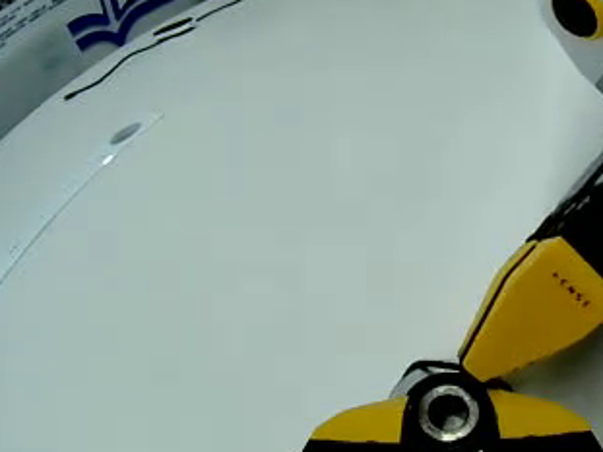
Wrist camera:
(1) The spot seen at (x=448, y=418) is how far from the camera?
Solution: Around 12.1 centimeters.
(2) Compute the depth of the surface at (x=101, y=359) in camera coordinates.
Solution: Around 20.4 centimeters.
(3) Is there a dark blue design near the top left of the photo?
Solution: Yes, there is.
(4) Between the spot seen at (x=448, y=418) and the surface at (x=489, y=57), what's the distance?
Solution: Around 32.7 centimeters.
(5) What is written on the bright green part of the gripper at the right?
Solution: The gripper part at the right is yellow and black, not green, and its small dark lettering is hard to read.
(6) How far into the scene is the surface at (x=369, y=418), counting from the camera?
Solution: Around 9.6 centimeters.
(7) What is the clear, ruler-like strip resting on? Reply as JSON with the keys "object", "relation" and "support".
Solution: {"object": "clear ruler-like strip", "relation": "on", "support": "white surface"}
